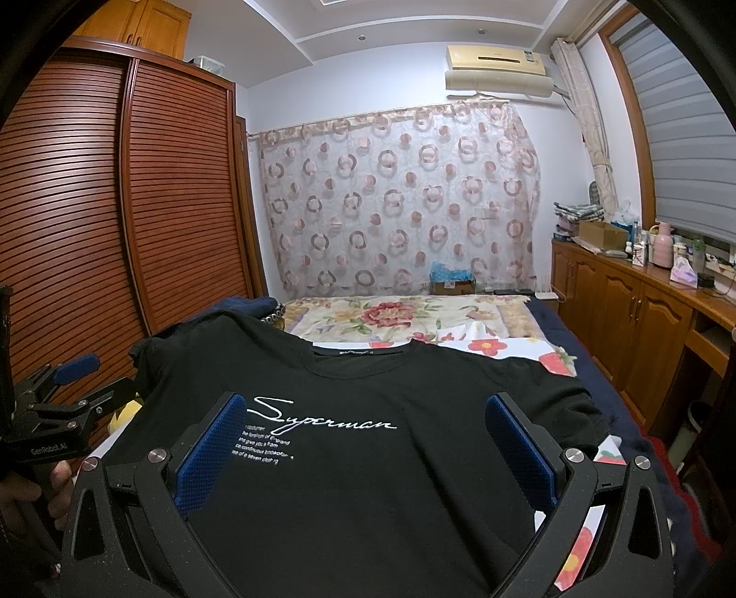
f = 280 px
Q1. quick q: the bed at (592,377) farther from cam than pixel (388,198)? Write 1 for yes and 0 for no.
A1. 0

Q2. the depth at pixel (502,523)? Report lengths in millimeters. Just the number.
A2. 173

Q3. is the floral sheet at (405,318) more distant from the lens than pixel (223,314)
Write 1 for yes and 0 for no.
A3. 1

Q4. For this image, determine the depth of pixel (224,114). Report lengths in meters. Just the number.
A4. 1.115

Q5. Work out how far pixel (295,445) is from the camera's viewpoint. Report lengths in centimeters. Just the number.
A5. 30.0

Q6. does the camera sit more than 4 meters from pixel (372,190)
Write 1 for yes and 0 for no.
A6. 0

